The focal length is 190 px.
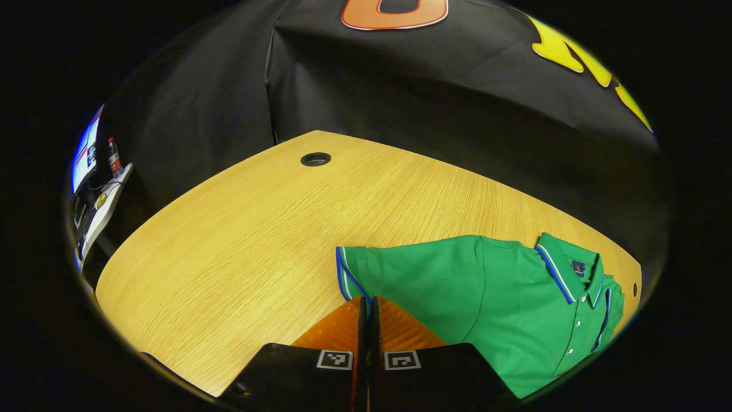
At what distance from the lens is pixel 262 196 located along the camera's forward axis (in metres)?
0.215

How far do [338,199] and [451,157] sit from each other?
0.271 m

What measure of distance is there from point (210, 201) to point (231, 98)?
495 millimetres

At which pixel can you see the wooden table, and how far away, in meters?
(240, 240), 0.164 meters

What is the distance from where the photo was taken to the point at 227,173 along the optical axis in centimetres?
25.4

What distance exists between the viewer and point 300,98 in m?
0.429

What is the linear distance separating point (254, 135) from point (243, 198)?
494 mm

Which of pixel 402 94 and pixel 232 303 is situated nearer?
pixel 232 303

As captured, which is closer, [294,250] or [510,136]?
[294,250]

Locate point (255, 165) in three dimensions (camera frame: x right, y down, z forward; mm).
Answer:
(-189, -84, 269)

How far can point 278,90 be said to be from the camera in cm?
43.1

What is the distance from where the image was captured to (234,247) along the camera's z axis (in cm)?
15.7

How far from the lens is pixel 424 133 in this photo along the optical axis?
1.128 feet

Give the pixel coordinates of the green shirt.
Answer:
(503, 303)

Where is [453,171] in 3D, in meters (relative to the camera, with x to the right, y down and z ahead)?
(0.150, -0.070, 0.281)

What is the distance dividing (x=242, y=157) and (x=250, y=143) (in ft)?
0.215

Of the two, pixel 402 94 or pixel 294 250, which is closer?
pixel 294 250

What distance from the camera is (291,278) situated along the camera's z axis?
0.143m

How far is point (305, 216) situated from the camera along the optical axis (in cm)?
19.7
